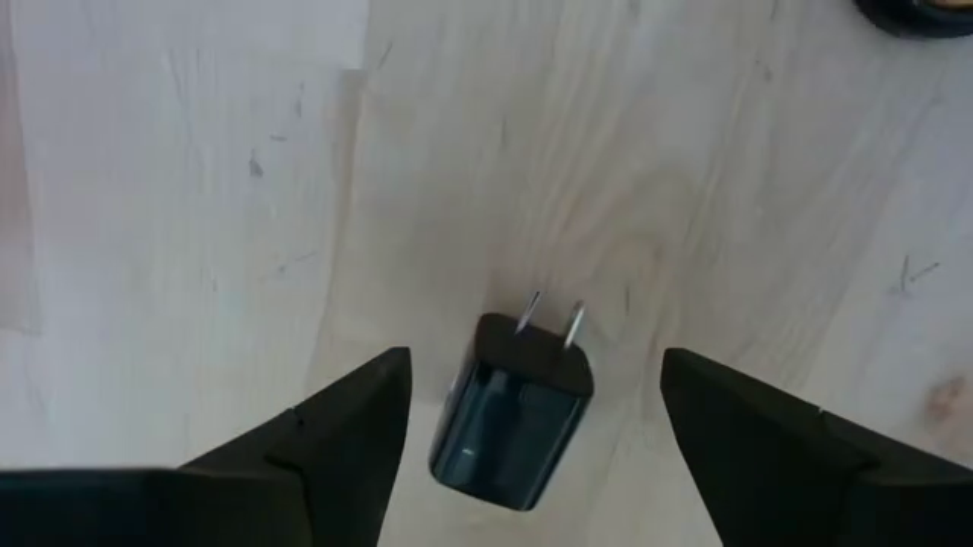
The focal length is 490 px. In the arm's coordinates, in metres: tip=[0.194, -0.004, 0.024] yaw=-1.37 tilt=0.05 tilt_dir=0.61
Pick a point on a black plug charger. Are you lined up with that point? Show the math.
Black plug charger: pixel (513, 414)
Spot straight below the gripper: (532, 340)
Offset right in the image ≈ -0.006 m
Offset up in the image ≈ -0.013 m
Image right, in the arm's axes = (cos(yaw), sin(yaw)) = (cos(-1.37), sin(-1.37)) = (0.199, -0.980)
Image up, in the arm's axes = (-sin(yaw), cos(yaw)) = (0.980, 0.199)
Move = offset right * image right + offset up * image up = -0.006 * (0.199, -0.980) + (-0.013) * (0.980, 0.199) = (-0.014, 0.003) m
New position = tip + move = (0.194, -0.004) + (-0.014, 0.003) = (0.180, -0.001) m
Length of the move = sqrt((-0.014)^2 + 0.003^2) = 0.014 m
Lined up (within 0.02 m)? 0.014 < 0.02, so yes
